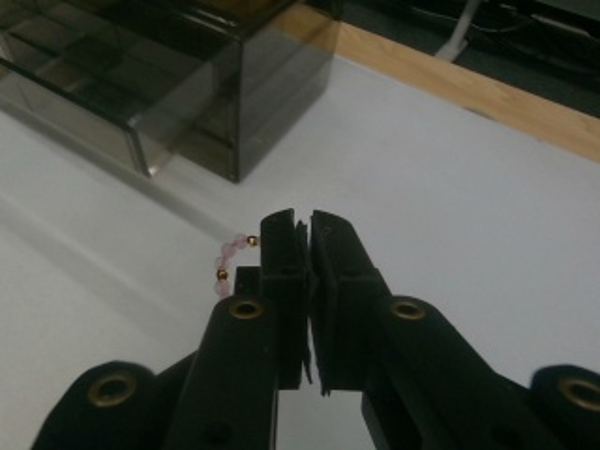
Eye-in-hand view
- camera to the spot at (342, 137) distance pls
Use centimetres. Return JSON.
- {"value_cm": 31.6}
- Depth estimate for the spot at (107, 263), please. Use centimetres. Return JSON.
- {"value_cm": 22.7}
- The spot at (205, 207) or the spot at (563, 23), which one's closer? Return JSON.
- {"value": "spot at (205, 207)"}
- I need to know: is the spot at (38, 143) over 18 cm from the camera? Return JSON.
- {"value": true}
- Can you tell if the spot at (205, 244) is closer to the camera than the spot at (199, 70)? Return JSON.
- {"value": false}
